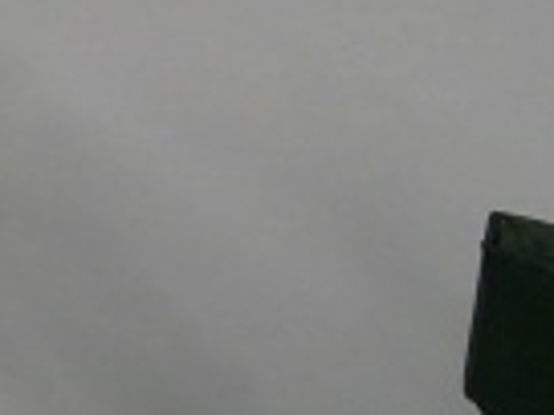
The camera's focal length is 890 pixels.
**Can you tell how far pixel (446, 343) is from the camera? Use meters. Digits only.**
0.180

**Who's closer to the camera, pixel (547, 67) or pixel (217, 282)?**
pixel (217, 282)

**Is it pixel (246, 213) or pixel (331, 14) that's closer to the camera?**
pixel (246, 213)

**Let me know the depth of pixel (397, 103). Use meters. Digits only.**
0.217

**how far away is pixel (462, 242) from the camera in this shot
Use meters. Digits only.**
0.194

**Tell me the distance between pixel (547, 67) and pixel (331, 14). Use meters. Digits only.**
0.054

